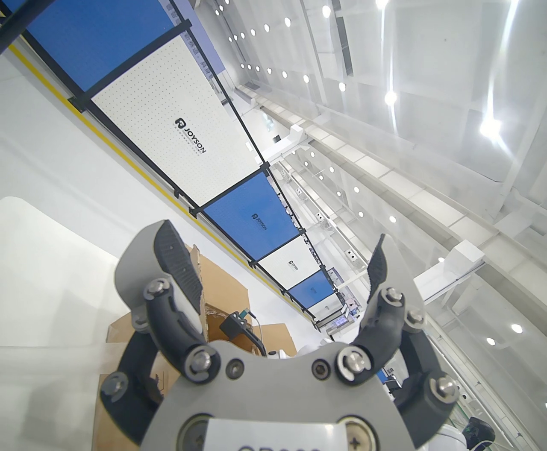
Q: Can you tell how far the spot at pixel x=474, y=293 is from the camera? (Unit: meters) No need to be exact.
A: approximately 5.24 m
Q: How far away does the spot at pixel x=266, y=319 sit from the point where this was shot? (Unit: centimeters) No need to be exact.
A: approximately 288 cm
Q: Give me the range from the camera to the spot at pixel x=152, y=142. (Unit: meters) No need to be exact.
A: approximately 2.01 m
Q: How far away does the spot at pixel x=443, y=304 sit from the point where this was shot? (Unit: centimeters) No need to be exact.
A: approximately 655 cm
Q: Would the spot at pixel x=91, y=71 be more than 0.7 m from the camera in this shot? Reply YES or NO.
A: YES
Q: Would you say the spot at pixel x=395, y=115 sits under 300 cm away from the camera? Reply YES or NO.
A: NO
